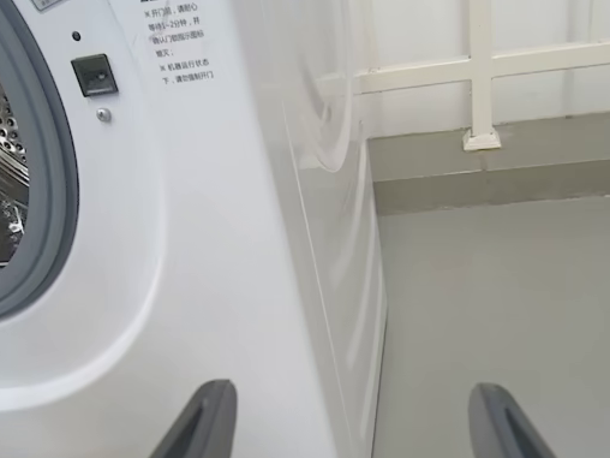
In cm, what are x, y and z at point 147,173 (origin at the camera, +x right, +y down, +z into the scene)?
(-9.8, -3.4, 38.3)

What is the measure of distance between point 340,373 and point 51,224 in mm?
248

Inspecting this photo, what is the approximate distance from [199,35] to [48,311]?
0.850 ft

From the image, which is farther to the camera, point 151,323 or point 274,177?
point 151,323

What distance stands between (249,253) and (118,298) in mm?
122

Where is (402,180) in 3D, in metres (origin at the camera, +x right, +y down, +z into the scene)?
(0.183, -0.085, 1.091)

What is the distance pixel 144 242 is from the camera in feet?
1.327

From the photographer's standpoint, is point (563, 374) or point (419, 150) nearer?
point (563, 374)

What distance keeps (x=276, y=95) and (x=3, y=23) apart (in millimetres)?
159

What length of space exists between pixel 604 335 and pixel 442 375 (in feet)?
0.714

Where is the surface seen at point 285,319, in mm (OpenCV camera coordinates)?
(-12, 62, 399)

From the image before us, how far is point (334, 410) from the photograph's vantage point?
46.1 cm

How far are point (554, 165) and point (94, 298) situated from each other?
86.0 centimetres

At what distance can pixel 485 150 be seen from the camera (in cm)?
112.4

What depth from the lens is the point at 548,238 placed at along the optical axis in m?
0.962

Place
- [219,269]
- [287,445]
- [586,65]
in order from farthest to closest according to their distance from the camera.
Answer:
[586,65] > [287,445] > [219,269]

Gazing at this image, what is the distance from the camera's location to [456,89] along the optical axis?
1158 mm

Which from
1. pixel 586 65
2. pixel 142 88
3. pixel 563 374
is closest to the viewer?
pixel 142 88

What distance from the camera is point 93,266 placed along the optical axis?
0.430m

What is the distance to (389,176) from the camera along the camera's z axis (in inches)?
43.44

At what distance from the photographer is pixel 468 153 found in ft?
3.693

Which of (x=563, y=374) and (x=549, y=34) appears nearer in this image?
(x=563, y=374)

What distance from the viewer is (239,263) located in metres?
0.383
